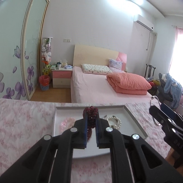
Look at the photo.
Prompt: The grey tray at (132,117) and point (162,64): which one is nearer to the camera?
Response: the grey tray at (132,117)

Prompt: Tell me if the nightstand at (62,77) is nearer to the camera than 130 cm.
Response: nope

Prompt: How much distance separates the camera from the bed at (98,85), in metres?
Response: approximately 1.360 m

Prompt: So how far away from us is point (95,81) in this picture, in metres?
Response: approximately 1.462 m

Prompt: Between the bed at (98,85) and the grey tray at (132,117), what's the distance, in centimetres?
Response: approximately 103.6 cm

